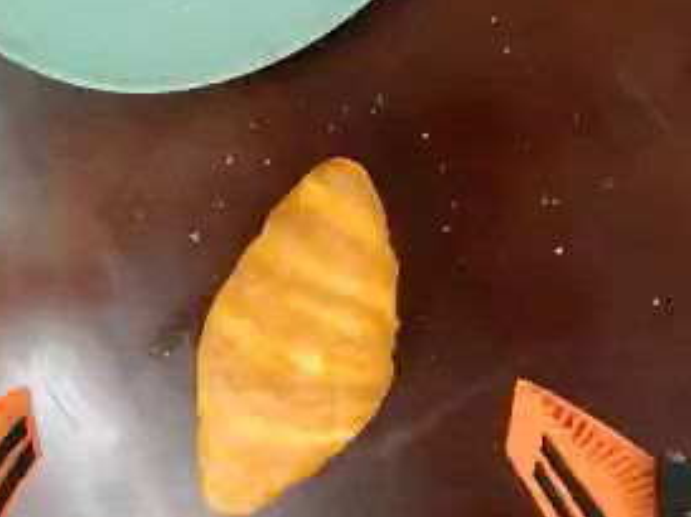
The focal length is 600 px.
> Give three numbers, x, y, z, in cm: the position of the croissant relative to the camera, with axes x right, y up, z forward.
[0.7, -2.2, 19.5]
